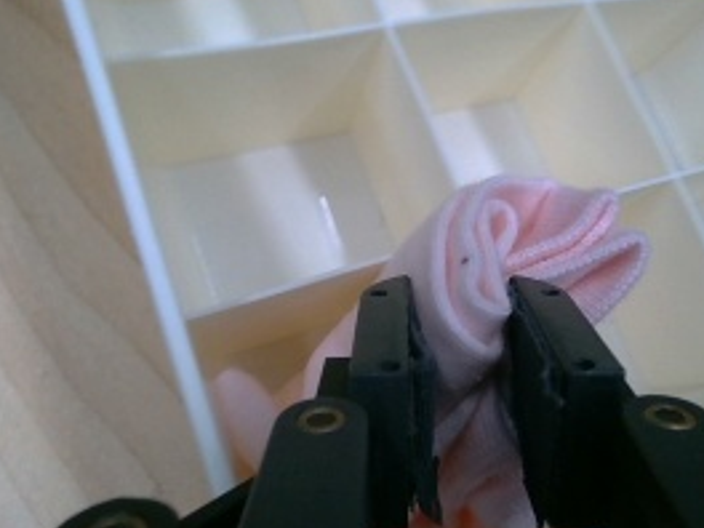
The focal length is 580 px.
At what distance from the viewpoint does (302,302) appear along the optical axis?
14.0cm

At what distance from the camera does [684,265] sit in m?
0.167

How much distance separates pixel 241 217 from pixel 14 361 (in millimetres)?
67

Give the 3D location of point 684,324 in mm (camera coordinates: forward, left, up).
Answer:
(172, -104, -19)

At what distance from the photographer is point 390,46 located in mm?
152

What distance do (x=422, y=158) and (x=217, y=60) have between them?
58 mm

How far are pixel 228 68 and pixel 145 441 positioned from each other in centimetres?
9.5

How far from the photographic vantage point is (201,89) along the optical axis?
0.149m

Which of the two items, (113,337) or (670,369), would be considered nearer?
(113,337)

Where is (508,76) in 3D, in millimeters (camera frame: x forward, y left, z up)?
(188, -51, 62)

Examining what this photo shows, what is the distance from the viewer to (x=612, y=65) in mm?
170

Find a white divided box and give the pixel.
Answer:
(132, 193)

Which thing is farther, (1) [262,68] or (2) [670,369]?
(2) [670,369]

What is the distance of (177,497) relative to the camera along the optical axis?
0.482ft

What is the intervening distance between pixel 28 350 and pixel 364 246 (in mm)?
92

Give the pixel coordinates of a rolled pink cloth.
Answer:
[518, 252]

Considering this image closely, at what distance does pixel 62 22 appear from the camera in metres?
0.183

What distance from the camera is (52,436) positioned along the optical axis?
14.7 centimetres
